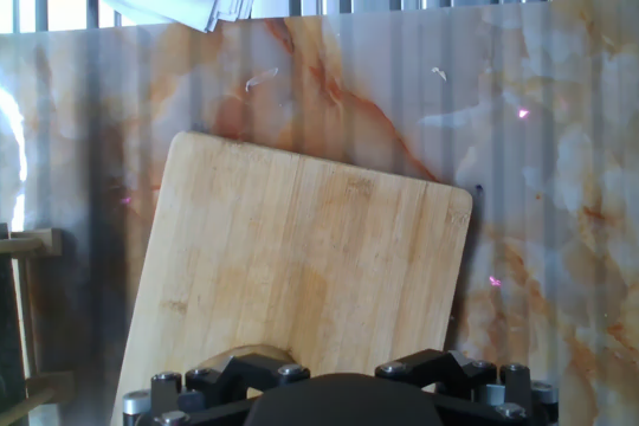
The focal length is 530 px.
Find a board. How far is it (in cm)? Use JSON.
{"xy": [303, 260], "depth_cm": 40.9}
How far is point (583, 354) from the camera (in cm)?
43.0
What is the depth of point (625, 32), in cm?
43.1
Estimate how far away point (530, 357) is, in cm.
42.9
